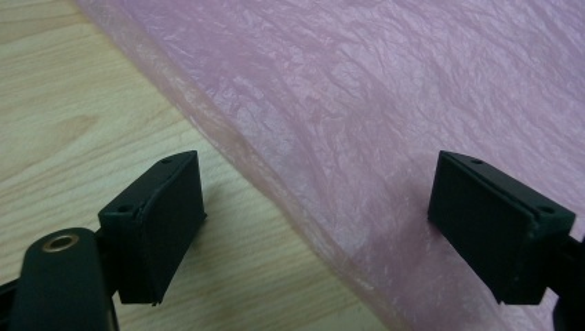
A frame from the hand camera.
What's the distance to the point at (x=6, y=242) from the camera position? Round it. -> That's 10 centimetres.
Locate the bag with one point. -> (x=387, y=109)
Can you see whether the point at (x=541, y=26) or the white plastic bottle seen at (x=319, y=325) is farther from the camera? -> I can't spot any white plastic bottle.
